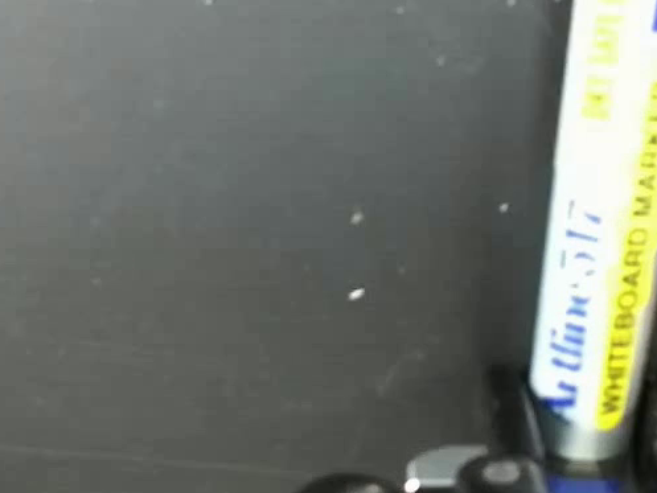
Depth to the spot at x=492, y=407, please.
154 mm
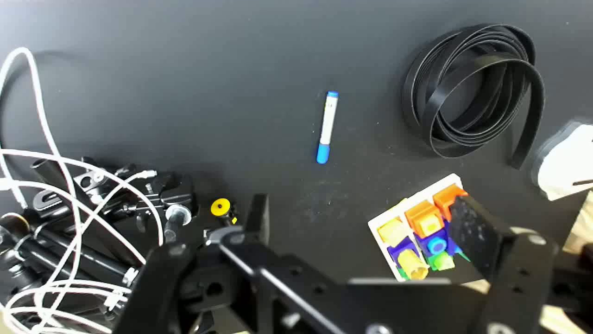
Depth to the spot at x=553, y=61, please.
649 mm
